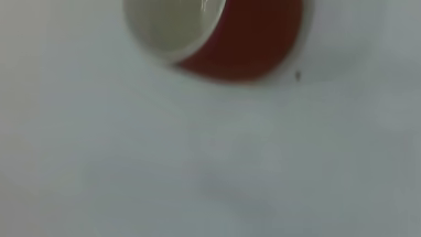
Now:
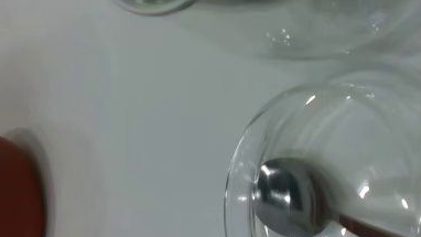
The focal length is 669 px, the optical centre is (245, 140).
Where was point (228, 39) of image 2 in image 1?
out of view
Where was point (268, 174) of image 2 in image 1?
out of view
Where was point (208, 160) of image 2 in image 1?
out of view
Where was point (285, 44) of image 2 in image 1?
out of view
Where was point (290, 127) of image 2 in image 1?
out of view
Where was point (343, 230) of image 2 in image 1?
out of view
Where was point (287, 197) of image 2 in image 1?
out of view
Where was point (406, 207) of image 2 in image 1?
out of view
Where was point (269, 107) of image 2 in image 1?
out of view
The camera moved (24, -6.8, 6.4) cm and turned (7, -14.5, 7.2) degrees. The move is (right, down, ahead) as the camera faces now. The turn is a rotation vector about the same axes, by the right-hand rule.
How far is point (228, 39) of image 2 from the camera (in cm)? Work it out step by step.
Match in image 1: out of view, so can't triangulate
Depth by eye ≈ 24.9 cm
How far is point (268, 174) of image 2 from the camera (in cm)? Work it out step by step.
Match in image 1: out of view, so can't triangulate
Depth by eye ≈ 21.7 cm
